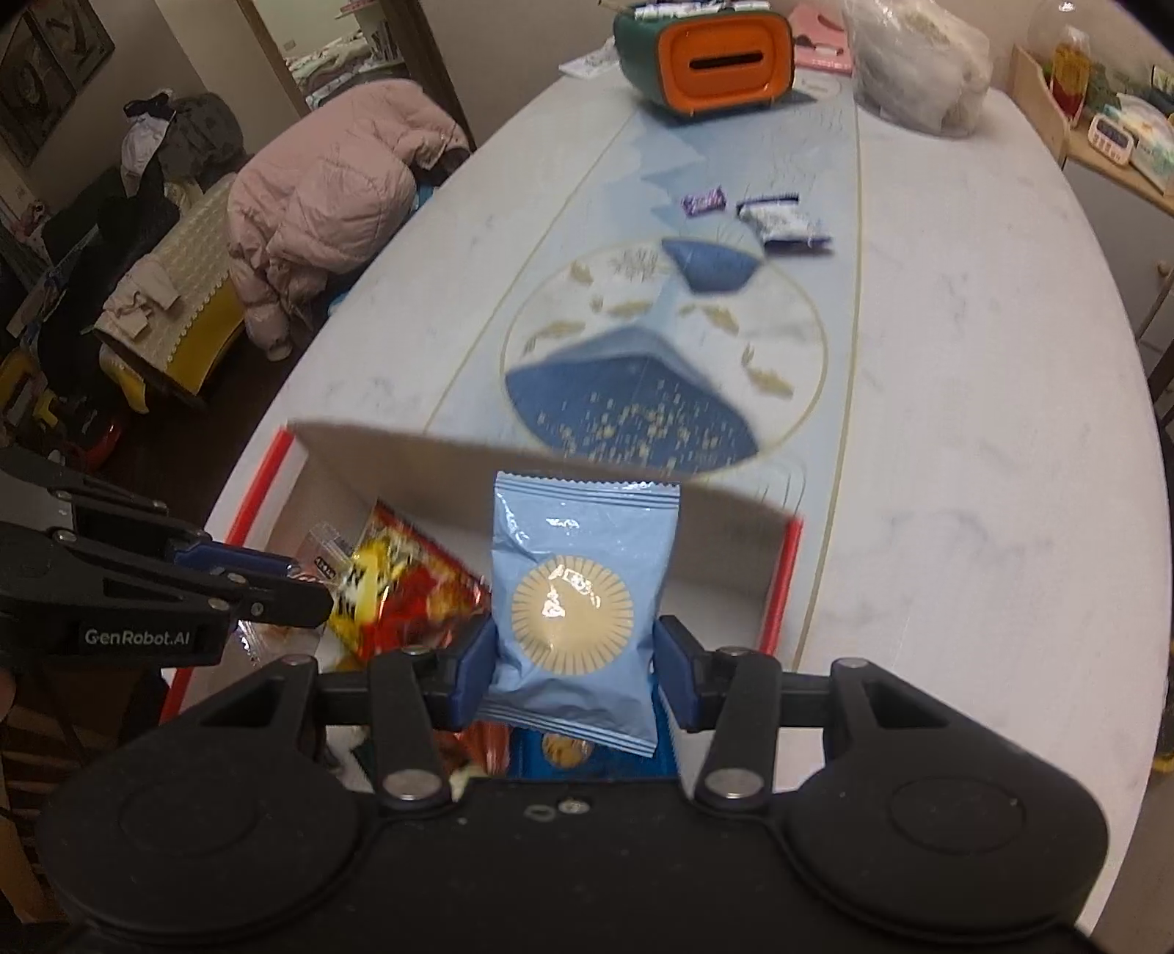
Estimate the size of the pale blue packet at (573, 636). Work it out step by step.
Physical size ~ 7.1 cm
Edges: (564, 734), (588, 482)
Size in the image = sqrt((588 - 564)**2 + (734 - 482)**2) = 253 px
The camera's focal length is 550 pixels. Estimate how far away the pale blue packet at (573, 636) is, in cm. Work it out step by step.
Depth = focal length * physical size / size in the image = 550 * 7.1 / 253 = 15.4 cm
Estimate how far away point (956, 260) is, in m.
0.38
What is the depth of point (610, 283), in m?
0.43
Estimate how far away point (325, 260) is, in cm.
92.0
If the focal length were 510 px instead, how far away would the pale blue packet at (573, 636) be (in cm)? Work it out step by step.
Depth = focal length * physical size / size in the image = 510 * 7.1 / 253 = 14.3 cm
